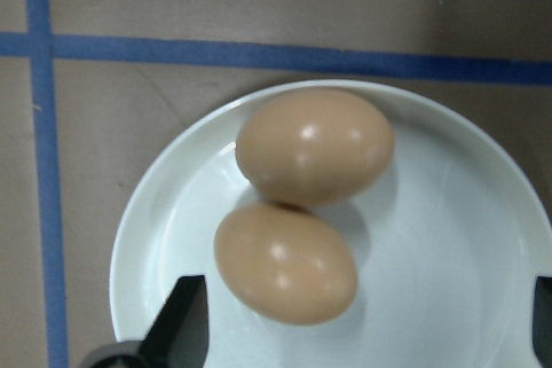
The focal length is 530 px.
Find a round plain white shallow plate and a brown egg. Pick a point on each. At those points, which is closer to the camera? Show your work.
Round plain white shallow plate: pixel (450, 236), depth ≈ 21.8 cm
Brown egg: pixel (282, 259), depth ≈ 18.7 cm
Compare the depths: 18.7 < 21.8
Closer to the camera: brown egg
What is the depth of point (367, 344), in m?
0.232
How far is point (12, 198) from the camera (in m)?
0.231
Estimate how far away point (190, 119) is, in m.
0.220
